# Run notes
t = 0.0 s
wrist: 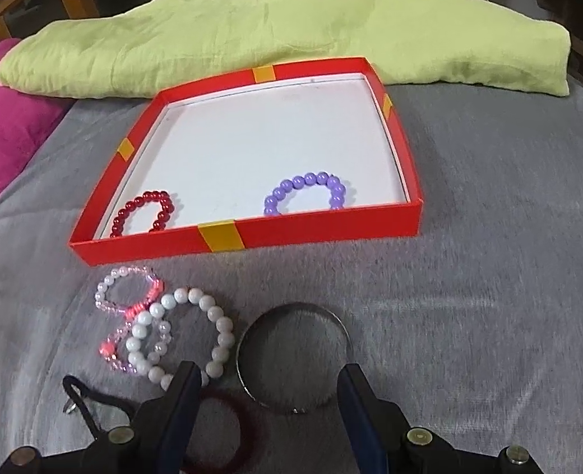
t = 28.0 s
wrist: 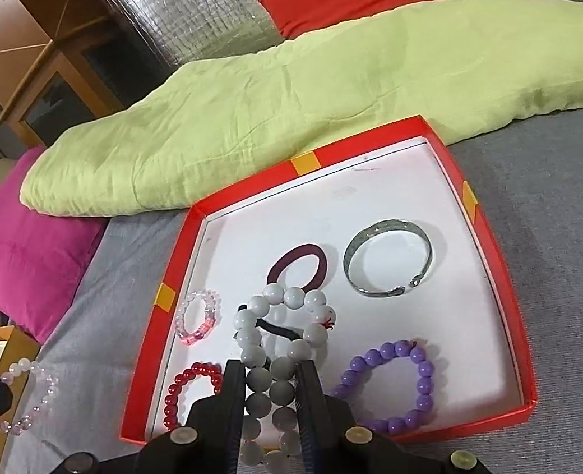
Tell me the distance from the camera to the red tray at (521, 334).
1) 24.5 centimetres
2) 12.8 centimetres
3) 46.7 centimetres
2
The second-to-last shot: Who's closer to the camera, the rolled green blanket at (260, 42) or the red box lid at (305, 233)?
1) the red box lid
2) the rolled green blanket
1
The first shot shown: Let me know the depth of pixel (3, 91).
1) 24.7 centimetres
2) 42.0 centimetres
2
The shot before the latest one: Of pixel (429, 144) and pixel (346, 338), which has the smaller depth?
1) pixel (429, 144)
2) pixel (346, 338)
2
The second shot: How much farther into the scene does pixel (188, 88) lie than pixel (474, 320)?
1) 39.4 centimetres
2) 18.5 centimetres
1
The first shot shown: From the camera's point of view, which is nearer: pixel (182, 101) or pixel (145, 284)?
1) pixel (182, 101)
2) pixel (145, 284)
2
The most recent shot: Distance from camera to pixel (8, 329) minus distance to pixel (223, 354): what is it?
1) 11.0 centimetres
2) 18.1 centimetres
2
